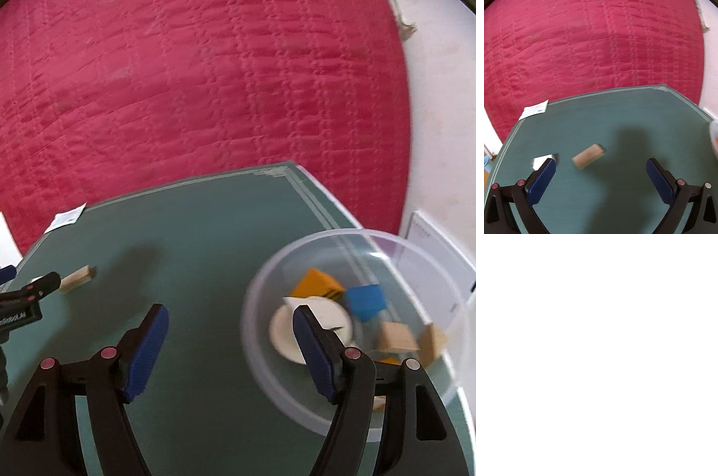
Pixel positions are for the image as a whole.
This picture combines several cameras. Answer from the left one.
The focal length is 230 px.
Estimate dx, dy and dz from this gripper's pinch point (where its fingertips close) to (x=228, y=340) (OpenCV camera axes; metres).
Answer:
(-0.004, 0.052, 0.066)

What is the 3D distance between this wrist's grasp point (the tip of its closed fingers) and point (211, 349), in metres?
0.087

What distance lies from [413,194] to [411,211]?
0.075m

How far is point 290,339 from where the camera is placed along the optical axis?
16.2 cm

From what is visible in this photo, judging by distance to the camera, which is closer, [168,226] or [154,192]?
[168,226]

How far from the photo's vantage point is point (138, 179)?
617 millimetres

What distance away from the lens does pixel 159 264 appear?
30.6 cm

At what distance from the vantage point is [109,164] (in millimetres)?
582

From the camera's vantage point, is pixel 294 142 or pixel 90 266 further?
pixel 294 142

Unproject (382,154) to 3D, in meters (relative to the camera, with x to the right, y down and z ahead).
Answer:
(0.495, -0.291, 0.619)

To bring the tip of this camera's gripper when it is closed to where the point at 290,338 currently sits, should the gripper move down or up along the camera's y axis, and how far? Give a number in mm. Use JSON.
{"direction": "down", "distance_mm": 37}

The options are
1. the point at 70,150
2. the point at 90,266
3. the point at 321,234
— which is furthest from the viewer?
the point at 70,150

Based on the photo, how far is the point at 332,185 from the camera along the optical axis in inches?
26.32

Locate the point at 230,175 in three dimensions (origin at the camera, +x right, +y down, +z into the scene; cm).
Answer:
(-1.8, -16.4, 57.1)

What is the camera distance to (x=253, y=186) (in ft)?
1.583

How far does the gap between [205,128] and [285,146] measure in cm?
23.4

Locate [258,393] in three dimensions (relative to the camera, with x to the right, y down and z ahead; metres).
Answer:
(0.017, 0.121, 0.147)

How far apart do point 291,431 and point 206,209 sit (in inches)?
14.88

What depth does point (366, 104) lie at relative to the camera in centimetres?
53.5

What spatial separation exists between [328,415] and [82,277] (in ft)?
1.179

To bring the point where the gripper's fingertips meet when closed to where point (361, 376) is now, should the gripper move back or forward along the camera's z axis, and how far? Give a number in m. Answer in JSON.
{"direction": "back", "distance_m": 0.070}

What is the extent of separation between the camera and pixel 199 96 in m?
0.518

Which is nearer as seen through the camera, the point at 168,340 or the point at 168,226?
the point at 168,340

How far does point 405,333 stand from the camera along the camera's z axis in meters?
0.141

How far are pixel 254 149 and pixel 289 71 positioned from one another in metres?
0.259

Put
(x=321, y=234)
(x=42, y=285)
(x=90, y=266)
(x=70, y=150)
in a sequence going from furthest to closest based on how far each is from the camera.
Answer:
1. (x=70, y=150)
2. (x=90, y=266)
3. (x=321, y=234)
4. (x=42, y=285)

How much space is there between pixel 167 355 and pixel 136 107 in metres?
0.618
